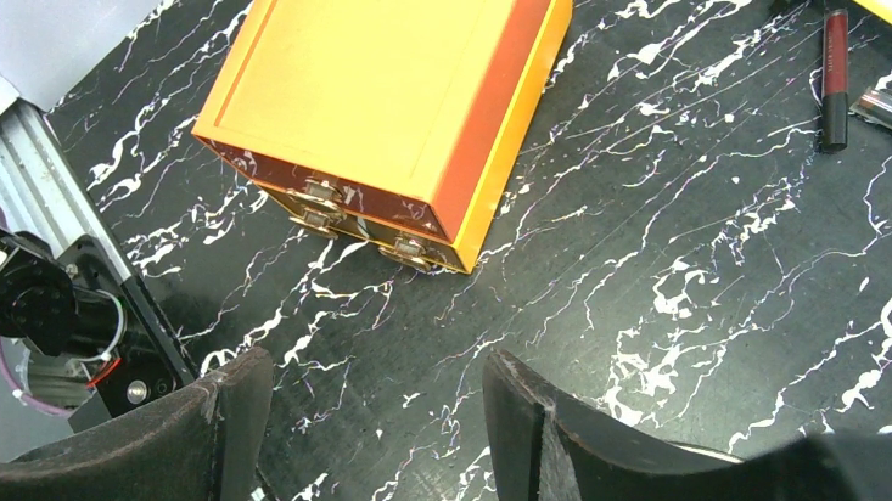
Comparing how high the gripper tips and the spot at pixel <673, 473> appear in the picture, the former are higher.
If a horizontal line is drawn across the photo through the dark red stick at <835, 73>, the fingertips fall below it.
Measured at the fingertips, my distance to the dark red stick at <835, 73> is 41 cm.
